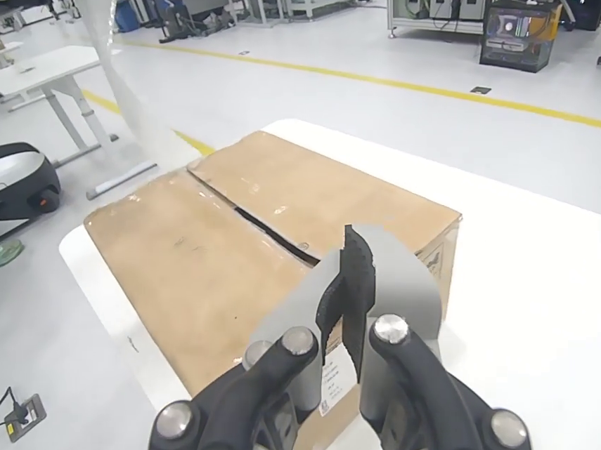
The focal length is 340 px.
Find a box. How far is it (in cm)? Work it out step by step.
Location: (209, 245)
Opposite edges: (127, 295), (425, 198)
Span in the image = √((425 − 127)² + (295 − 198)²) = 313 px
Actual span ≈ 26.0 cm
Depth = focal length × actual span / span in the image = 340 × 26.0 / 313 = 28.2 cm
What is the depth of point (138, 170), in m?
1.993
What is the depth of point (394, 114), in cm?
216.1
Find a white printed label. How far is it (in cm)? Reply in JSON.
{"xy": [337, 379], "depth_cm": 26.2}
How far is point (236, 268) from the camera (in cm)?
27.0
